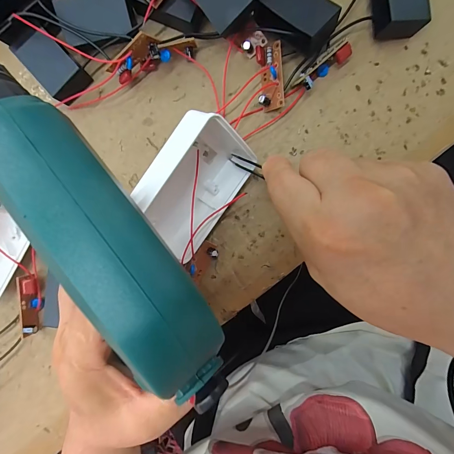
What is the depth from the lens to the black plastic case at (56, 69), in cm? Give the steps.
Opposite edges: (24, 32), (79, 92)
Actual size across the view ≈ 5.9 cm
Size in the image = √((79 - 24)² + (92 - 32)²) = 81 px
Focal length ≈ 290 px
Distance = focal length · actual size / size in the image = 290 · 5.9 / 81 = 21.1 cm
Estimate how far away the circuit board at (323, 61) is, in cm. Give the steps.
Opposite edges: (290, 86), (348, 39)
Actual size across the view ≈ 5.0 cm
Size in the image = √((348 - 290)² + (86 - 39)²) = 75 px
Distance = focal length · actual size / size in the image = 290 · 5.0 / 75 = 19.3 cm
